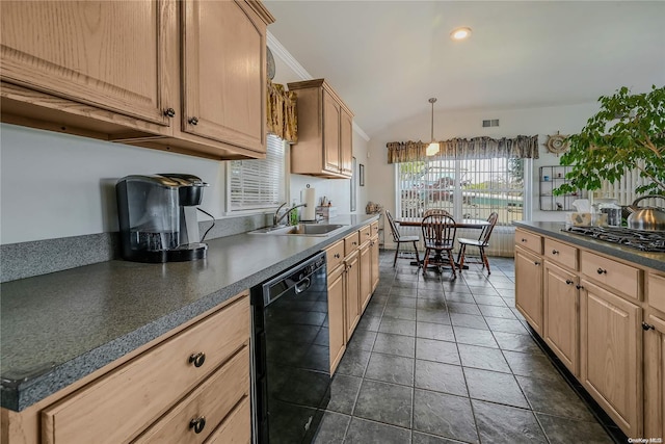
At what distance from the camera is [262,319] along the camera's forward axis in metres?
0.98

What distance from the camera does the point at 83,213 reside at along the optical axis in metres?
1.09

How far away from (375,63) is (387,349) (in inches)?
117

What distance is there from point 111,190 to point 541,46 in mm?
4426

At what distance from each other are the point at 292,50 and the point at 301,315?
8.02ft

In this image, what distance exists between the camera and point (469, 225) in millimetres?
4402

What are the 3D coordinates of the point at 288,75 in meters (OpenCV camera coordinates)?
(-0.42, -1.39, 2.82)

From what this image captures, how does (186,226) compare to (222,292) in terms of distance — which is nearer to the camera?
(222,292)

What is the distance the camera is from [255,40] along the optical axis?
61.9 inches

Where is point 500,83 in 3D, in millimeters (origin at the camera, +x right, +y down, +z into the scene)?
(2532, -2085, 4484)

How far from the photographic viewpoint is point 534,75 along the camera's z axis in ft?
13.8

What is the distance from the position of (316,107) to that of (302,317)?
1916 mm

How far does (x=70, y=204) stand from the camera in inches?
41.2

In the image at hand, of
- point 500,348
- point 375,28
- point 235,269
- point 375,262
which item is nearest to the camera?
point 235,269

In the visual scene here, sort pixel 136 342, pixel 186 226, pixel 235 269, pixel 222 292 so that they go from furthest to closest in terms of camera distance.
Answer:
pixel 186 226
pixel 235 269
pixel 222 292
pixel 136 342

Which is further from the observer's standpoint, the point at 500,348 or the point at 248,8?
the point at 500,348

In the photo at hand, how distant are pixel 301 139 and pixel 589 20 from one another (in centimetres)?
310

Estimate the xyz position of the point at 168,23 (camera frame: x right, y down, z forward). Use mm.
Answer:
(-568, -689, 1031)

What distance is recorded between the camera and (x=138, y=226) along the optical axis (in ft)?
3.73

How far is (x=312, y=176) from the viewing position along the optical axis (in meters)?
3.30

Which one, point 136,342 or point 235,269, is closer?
point 136,342

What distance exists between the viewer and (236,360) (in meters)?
0.86

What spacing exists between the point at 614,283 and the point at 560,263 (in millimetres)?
508
